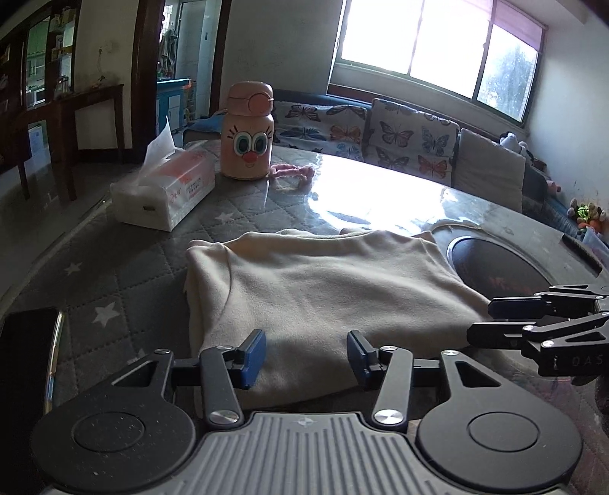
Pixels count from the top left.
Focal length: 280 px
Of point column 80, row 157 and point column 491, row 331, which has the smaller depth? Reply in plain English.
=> Point column 491, row 331 is closer to the camera.
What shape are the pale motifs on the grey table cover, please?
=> Five-pointed stars
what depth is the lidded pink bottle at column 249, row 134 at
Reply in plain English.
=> Looks like 37.0 cm.
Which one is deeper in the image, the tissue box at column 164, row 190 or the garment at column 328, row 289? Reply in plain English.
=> The tissue box is farther.
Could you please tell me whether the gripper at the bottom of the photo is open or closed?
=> The gripper is open.
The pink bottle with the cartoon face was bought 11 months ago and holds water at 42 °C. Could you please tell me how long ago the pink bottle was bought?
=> 11 months ago
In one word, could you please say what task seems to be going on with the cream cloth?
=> Folding
